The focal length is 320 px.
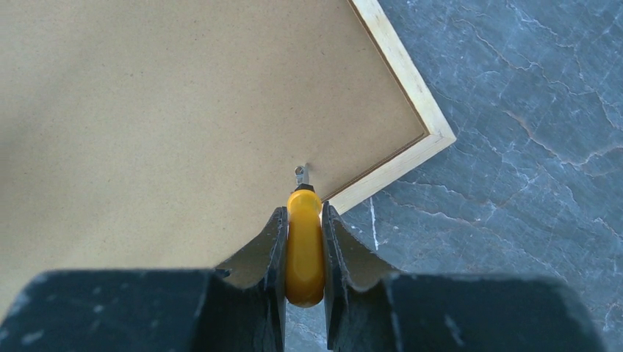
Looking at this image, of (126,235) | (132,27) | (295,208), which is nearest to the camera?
(295,208)

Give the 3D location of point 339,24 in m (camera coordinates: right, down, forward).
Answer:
(0.021, -0.112, 0.231)

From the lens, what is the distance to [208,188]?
244 millimetres

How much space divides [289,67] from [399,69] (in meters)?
0.081

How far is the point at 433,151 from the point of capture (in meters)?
0.241

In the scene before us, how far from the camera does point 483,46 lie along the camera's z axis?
0.241 metres

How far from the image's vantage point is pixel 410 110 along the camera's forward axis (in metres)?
0.240

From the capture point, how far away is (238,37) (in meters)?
0.229

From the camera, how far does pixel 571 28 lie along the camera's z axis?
0.241m

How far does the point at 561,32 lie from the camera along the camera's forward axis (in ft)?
0.791

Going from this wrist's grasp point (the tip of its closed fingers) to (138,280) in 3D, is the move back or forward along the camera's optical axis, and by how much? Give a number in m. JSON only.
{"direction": "back", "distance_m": 0.116}

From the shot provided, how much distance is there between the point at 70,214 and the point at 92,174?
37 mm

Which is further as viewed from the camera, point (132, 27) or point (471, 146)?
point (471, 146)

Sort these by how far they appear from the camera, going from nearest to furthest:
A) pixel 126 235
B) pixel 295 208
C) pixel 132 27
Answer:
pixel 295 208 < pixel 132 27 < pixel 126 235

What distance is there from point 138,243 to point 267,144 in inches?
5.05

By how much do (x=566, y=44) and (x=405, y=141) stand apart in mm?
145

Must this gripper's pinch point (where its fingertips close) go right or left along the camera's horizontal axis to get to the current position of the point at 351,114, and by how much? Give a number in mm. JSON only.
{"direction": "right", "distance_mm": 33}

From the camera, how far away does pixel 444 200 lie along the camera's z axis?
258 mm

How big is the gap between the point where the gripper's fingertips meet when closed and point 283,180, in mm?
99

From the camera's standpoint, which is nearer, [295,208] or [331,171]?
[295,208]

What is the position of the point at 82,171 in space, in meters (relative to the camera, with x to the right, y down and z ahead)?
(-0.172, -0.004, 0.239)

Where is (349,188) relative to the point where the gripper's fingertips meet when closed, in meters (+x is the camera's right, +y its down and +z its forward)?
(0.032, -0.008, 0.095)

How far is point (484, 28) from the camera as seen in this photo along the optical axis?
23.9 cm

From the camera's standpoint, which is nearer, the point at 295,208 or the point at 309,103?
the point at 295,208

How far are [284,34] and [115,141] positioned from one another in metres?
0.148

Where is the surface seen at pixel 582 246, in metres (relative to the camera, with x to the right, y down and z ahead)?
(0.231, 0.058, 0.266)

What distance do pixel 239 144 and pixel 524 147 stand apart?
226 mm
